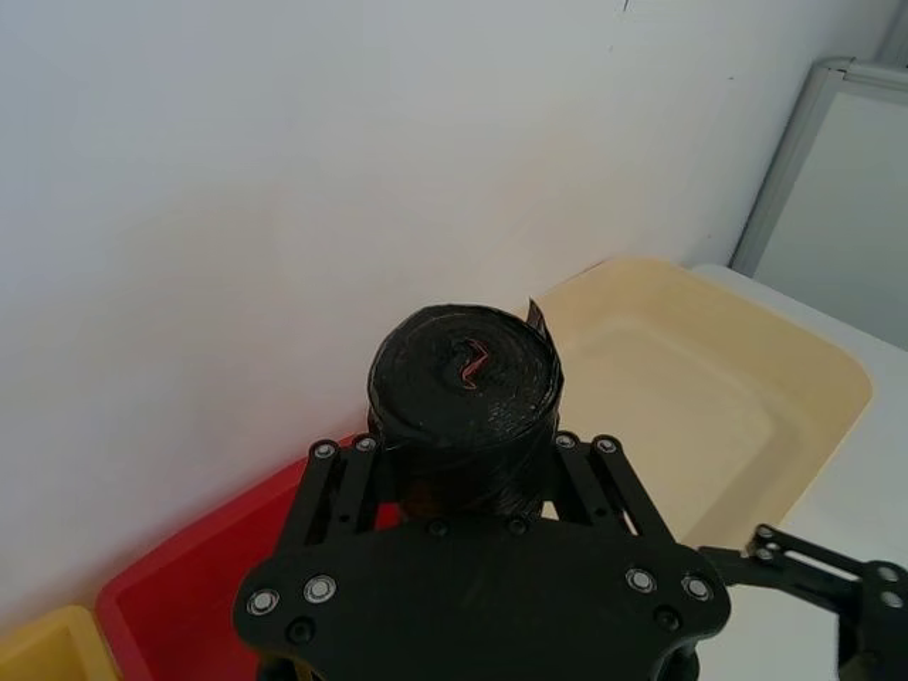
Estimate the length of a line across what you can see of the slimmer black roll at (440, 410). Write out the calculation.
Real size ~ 4.9 cm
Edge pixels: (370, 414), (557, 406)
Size in pixels = sqrt((557 - 370)**2 + (414 - 406)**2) = 187 px
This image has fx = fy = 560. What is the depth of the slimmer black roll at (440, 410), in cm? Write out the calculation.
Depth = focal length * real size / size in pixels = 560 * 4.9 / 187 = 14.7 cm
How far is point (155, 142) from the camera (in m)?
0.227
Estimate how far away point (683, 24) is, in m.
0.445
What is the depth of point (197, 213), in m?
0.254
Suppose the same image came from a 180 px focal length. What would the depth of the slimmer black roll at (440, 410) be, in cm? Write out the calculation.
Depth = focal length * real size / size in pixels = 180 * 4.9 / 187 = 4.7 cm
